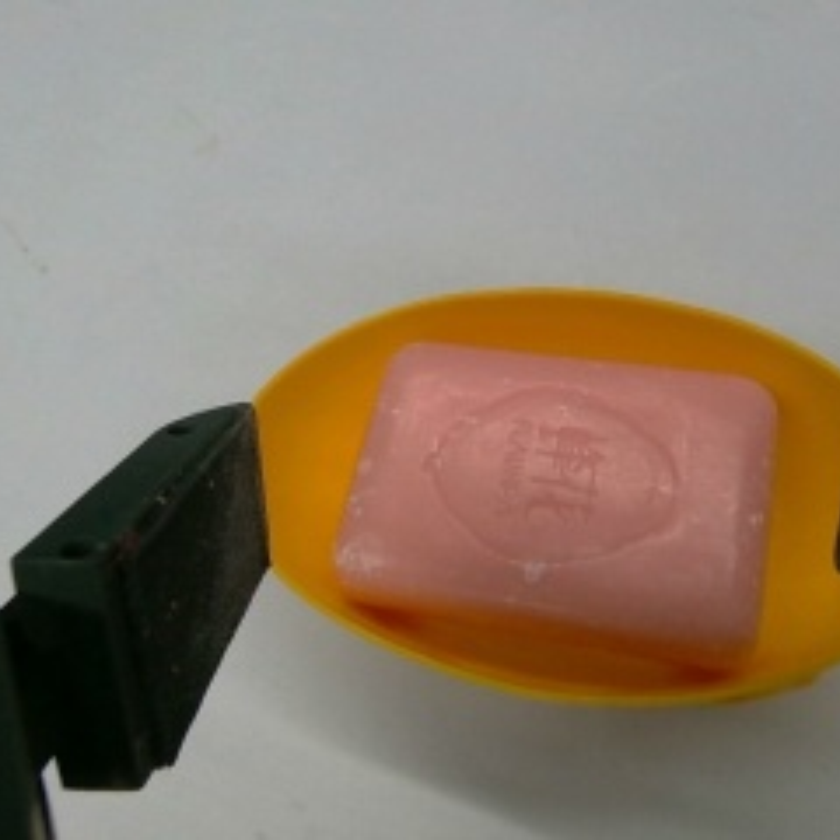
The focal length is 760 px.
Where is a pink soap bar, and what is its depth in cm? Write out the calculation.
Position in the image: (558, 502)
Endpoints: (356, 476), (766, 527)
Size in the image = √((766 − 356)² + (527 − 476)²) = 413 px
True size ≈ 7.4 cm
Depth = focal length × true size ÷ size in the image = 760 × 7.4 ÷ 413 = 13.6 cm
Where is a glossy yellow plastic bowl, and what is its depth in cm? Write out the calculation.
Position in the image: (568, 323)
Endpoints: (556, 290), (581, 699)
Size in the image = √((581 − 556)² + (699 − 290)²) = 410 px
True size ≈ 7.7 cm
Depth = focal length × true size ÷ size in the image = 760 × 7.7 ÷ 410 = 14.3 cm
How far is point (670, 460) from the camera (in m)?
0.135
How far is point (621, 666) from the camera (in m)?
0.130
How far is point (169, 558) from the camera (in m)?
0.072
